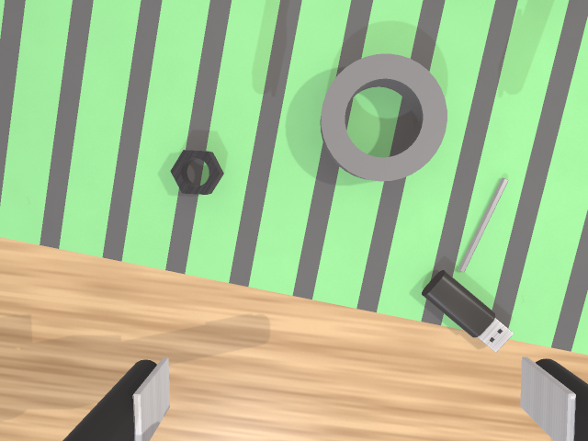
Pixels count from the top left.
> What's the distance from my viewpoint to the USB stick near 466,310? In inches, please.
8.3 inches
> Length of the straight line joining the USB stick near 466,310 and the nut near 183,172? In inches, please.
5.6 inches
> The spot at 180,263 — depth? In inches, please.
8.8 inches
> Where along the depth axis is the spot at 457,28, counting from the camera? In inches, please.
8.1 inches
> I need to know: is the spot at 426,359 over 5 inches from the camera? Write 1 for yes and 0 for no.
1
